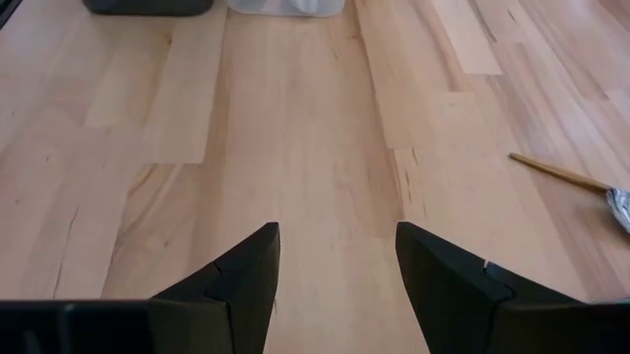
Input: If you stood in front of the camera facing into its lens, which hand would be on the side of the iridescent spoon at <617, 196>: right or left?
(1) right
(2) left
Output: 2
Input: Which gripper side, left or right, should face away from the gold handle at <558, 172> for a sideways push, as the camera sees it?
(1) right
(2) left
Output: 2
